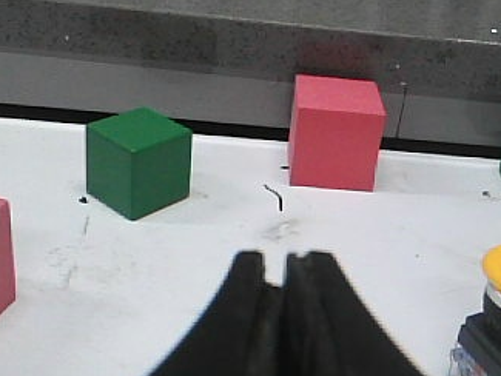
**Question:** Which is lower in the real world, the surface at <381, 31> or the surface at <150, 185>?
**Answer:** the surface at <150, 185>

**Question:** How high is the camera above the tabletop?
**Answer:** ~25.9 cm

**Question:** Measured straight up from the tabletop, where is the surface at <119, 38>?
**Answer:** ~7.0 cm

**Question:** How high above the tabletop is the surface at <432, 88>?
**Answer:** ~5.4 cm

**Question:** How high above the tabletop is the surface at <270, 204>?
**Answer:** ~0.0 cm

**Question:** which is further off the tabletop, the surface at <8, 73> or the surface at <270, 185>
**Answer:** the surface at <8, 73>

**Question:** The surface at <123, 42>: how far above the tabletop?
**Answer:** ~6.7 cm

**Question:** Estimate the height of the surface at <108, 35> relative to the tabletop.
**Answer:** ~7.2 cm

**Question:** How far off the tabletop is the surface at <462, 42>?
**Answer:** ~9.3 cm

